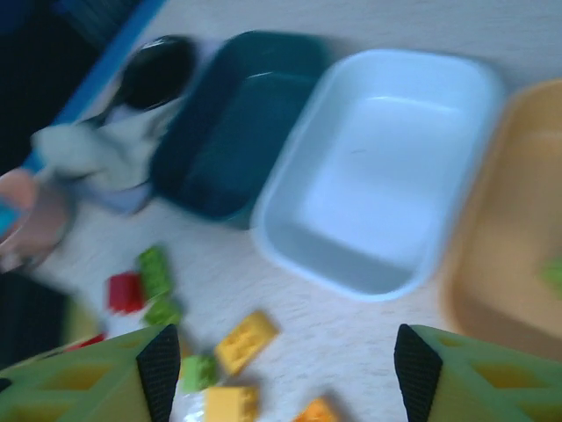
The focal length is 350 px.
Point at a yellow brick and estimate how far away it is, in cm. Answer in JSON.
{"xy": [247, 340], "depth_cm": 33.5}
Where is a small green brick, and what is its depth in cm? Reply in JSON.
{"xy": [199, 371], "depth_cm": 32.8}
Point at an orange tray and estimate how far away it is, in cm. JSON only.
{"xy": [498, 301], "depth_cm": 29.2}
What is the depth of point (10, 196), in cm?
49.1
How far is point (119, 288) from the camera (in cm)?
39.6
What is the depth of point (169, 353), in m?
0.086
